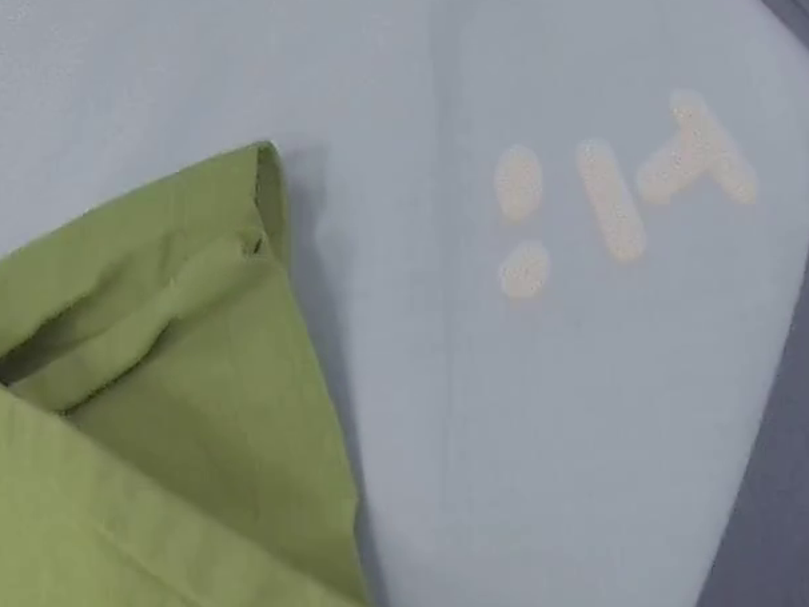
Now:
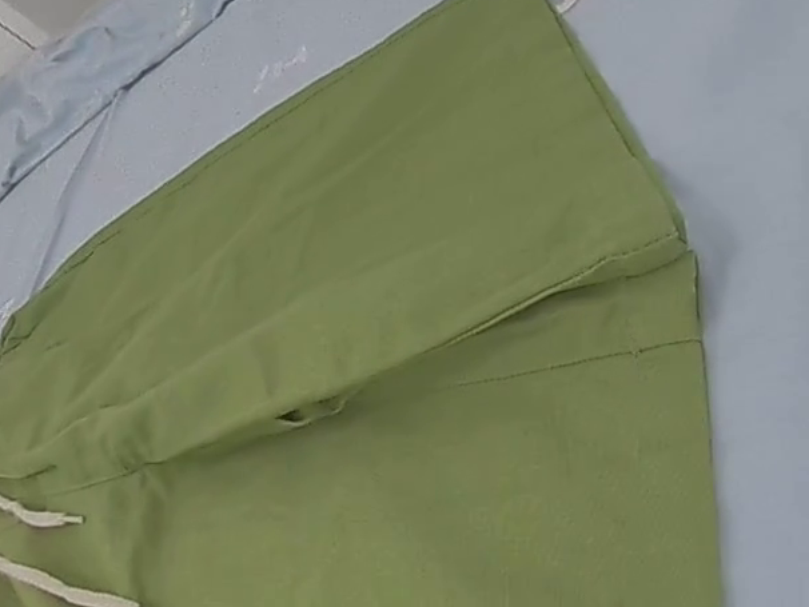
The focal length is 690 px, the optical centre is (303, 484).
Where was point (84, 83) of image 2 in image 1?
out of view
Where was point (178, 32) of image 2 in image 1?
out of view
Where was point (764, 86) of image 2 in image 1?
out of view
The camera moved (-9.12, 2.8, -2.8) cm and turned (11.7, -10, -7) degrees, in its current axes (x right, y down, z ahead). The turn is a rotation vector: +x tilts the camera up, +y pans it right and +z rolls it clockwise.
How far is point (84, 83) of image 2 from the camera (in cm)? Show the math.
Match in image 1: out of view, so can't triangulate
Estimated depth: about 76.1 cm
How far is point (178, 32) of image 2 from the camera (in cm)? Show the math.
Match in image 1: out of view, so can't triangulate
Estimated depth: about 64.2 cm
